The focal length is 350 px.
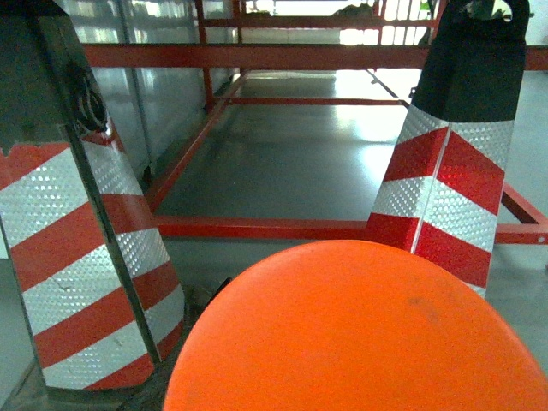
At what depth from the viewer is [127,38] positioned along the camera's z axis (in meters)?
1.164

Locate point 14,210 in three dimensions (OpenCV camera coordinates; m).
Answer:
(-0.329, -0.003, 0.424)

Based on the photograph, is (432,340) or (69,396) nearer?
(432,340)

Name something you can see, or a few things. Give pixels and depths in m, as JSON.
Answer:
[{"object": "smooth orange dome", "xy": [343, 334], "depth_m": 0.071}]

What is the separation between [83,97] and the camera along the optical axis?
0.419m

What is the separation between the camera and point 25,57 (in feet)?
1.185

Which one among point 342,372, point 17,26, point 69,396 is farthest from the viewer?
point 69,396

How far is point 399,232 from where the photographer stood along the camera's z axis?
0.524 meters

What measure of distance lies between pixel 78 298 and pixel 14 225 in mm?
128

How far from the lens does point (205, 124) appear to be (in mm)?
1699

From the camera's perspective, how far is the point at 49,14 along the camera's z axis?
1.248ft

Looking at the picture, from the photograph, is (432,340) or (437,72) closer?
(432,340)

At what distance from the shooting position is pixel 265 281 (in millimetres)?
82

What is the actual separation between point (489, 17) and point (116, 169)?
0.517m

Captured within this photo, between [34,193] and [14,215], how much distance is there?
0.142ft

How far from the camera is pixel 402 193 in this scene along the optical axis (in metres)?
0.522

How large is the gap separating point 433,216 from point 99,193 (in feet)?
1.467

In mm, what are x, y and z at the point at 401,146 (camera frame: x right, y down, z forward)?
(185, -102, 530)
